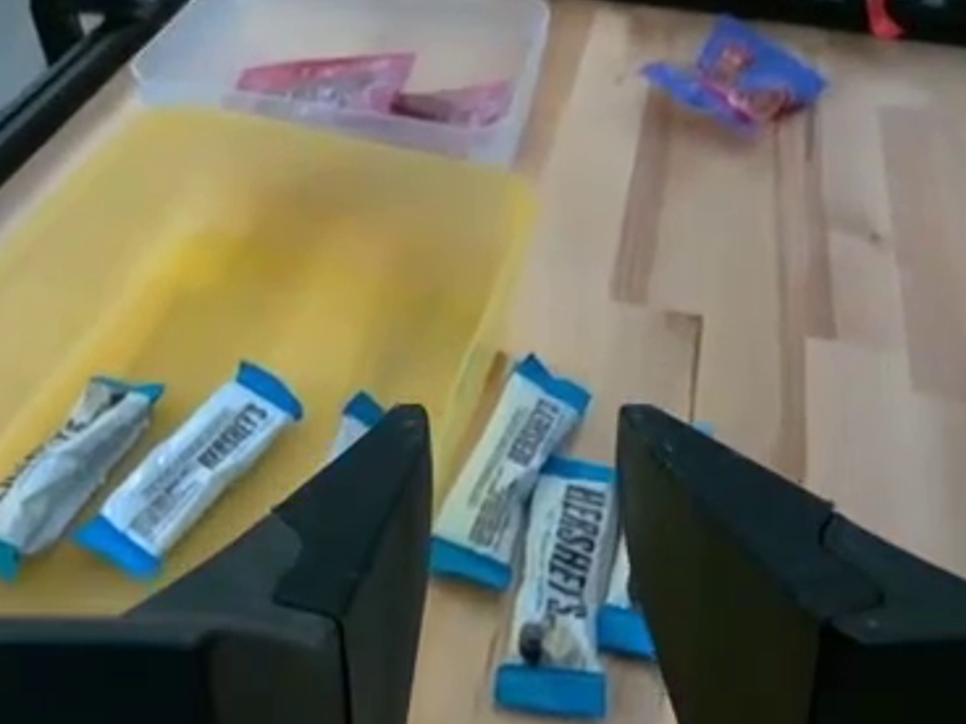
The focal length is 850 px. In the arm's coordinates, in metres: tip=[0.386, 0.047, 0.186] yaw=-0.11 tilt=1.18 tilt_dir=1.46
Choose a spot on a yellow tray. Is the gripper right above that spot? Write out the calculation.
Yellow tray: at (261, 258)
Going straight down, the gripper lands: below the picture
Error right in the picture ≈ -0.099 m
Error up in the picture ≈ 0.239 m
Picture right, in the arm's axes = (cos(yaw), sin(yaw)) = (cos(-0.11), sin(-0.11)) = (0.994, -0.110)
Picture up, in the arm's axes = (-sin(yaw), cos(yaw)) = (0.110, 0.994)
Move = error right × picture right + error up × picture up = -0.099 × (0.994, -0.110) + 0.239 × (0.110, 0.994) = (-0.072, 0.248) m
New position = tip + move = (0.386, 0.047) + (-0.072, 0.248) = (0.314, 0.295) m
Length of the move = √((-0.072)² + 0.248²) = 0.258 m
Lined up (within 0.02 m)? 0.258 ≥ 0.02, so no
